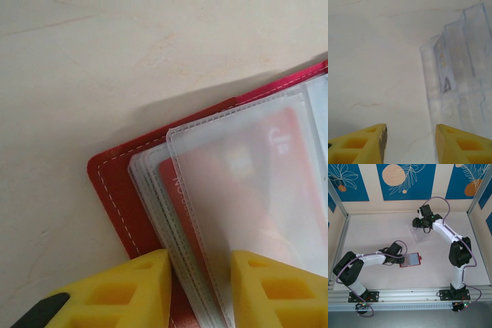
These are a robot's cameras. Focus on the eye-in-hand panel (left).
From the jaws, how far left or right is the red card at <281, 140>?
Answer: Close to 32 millimetres to the right.
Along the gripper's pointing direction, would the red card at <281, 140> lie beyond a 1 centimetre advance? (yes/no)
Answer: yes
